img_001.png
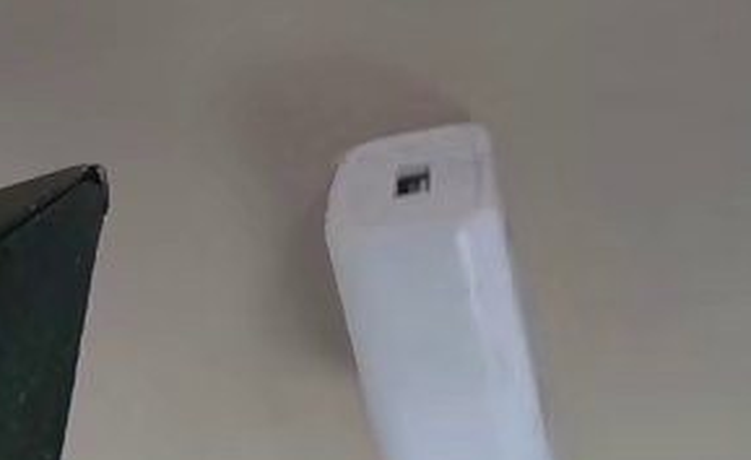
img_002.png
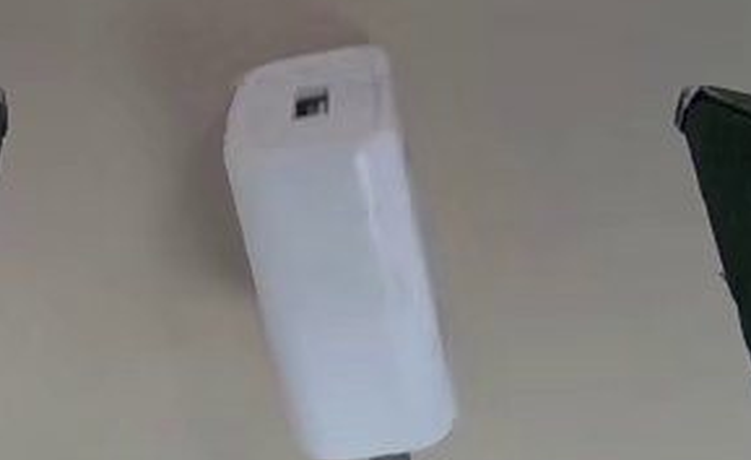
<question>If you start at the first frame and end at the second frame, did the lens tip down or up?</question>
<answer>down</answer>
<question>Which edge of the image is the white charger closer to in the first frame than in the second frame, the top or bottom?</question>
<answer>bottom</answer>
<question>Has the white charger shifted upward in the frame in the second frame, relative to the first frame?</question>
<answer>yes</answer>
